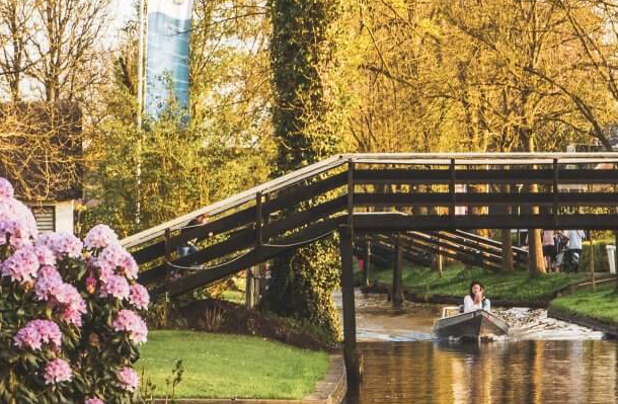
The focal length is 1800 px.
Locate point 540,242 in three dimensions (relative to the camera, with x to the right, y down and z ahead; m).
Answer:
(7.18, 1.25, 55.70)

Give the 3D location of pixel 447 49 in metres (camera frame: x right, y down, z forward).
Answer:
(3.75, -4.13, 48.94)

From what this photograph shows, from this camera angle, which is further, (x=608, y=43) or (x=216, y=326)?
(x=608, y=43)

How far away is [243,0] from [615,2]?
30.5ft

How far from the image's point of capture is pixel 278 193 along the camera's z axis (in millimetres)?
29616

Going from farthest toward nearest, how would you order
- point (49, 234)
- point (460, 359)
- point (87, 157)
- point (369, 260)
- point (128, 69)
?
point (369, 260) > point (128, 69) > point (87, 157) > point (460, 359) > point (49, 234)

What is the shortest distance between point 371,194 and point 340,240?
1.54 metres

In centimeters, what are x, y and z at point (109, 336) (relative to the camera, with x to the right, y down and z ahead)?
(-122, 83, 1106)

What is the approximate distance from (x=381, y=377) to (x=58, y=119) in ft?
30.1

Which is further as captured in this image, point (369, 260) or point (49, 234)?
point (369, 260)

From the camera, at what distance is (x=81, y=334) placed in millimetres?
11028

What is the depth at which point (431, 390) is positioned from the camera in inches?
1048

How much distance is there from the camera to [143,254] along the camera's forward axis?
29142 mm

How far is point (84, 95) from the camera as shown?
63237mm

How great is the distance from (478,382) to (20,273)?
59.6 ft

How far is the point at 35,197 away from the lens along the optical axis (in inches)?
1180

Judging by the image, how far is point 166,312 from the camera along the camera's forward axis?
1236 inches

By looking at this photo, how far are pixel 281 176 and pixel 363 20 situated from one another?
1373cm

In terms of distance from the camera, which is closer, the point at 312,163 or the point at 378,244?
the point at 312,163

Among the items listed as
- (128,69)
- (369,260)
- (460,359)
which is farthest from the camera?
(369,260)

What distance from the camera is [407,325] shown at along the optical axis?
45.1m

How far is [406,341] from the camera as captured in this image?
38533 mm

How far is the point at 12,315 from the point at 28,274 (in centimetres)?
26
